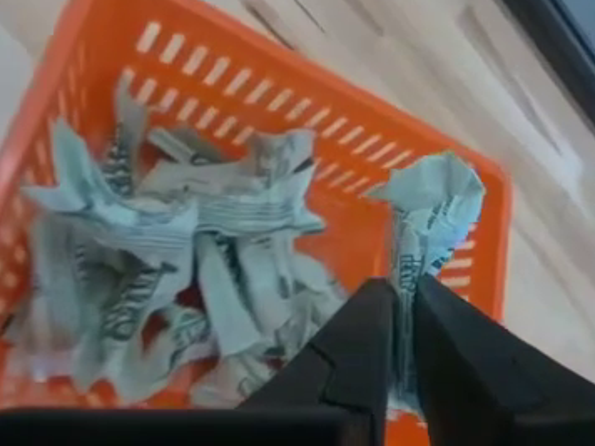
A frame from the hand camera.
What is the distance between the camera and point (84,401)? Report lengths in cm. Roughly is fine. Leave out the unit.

14

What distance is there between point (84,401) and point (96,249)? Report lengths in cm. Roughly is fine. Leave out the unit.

4

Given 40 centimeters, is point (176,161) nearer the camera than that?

Yes.

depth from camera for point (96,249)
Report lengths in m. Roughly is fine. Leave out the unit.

0.16

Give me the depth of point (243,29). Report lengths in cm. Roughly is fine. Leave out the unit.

15

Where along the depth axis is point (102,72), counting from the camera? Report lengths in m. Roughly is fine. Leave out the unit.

0.16

